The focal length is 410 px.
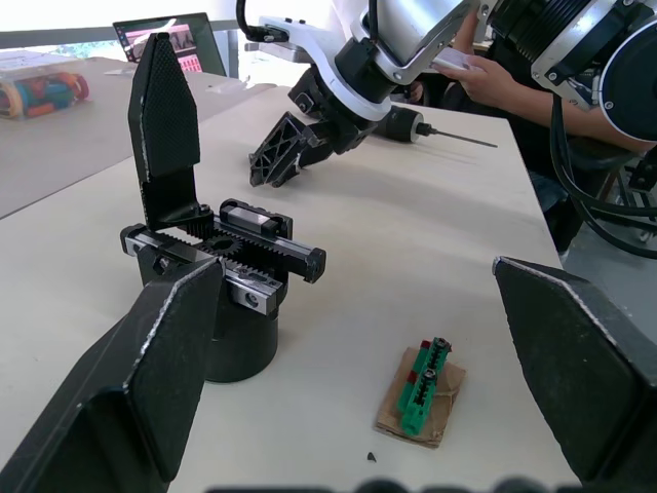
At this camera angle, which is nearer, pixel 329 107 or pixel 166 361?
pixel 166 361

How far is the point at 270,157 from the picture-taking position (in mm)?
341

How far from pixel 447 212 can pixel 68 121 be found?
1.469 feet

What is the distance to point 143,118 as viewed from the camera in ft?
0.471

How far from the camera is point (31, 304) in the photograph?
220mm

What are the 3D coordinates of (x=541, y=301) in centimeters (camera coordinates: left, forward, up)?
(-4.3, 8.1, -1.2)

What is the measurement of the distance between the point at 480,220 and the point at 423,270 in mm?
101

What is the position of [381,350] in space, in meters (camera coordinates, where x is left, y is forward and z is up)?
(-0.029, 0.210, -0.057)

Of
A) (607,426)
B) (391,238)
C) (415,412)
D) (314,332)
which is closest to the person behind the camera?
(607,426)

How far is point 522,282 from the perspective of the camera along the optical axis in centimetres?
8.8

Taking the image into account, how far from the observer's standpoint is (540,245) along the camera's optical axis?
0.311 m

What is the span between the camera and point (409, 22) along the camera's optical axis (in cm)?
25.5

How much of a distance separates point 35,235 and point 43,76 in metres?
0.314

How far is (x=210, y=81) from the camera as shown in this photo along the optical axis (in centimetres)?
72.1

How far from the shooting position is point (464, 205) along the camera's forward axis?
0.361 metres

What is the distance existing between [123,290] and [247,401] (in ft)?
0.356

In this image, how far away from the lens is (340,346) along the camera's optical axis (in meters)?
0.210

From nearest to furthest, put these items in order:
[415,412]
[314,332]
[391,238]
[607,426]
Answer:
[607,426], [415,412], [314,332], [391,238]

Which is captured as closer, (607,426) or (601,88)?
(607,426)

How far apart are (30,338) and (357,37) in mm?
267

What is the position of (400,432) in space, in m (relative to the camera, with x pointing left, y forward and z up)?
(-0.031, 0.167, -0.080)
